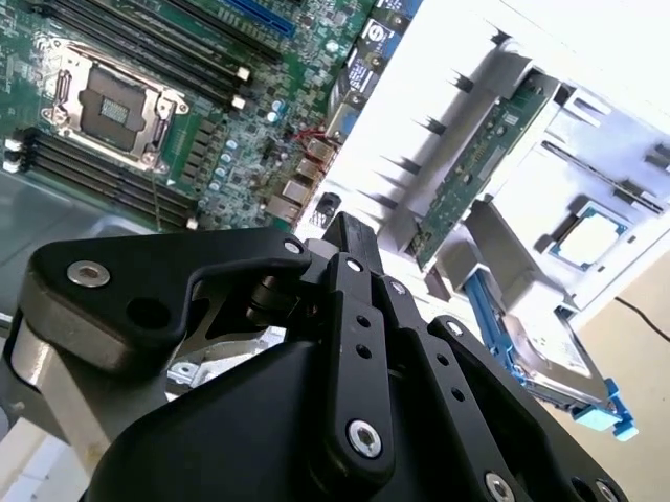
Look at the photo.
Please give distance of the gpu at 471,173 from the surface at 17,51. [mm] Answer in JSON.
Answer:
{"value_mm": 347}
Distance, the surface at 522,301 to the surface at 246,211? [mm] Answer in JSON.
Answer:
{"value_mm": 234}
Pick the nearer of the surface at 522,301 and the surface at 246,211. Answer in JSON.
Answer:
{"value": "surface at 522,301"}
distance the surface at 302,85 and the surface at 483,326
[mm] Answer in JSON.
Answer:
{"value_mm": 237}
Find the depth of the gpu at 471,173. [mm] Answer in JSON.
Answer:
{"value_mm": 311}
How far does the camera sit from the surface at 19,28? [mm] Answer in JSON.
Answer:
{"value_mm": 293}
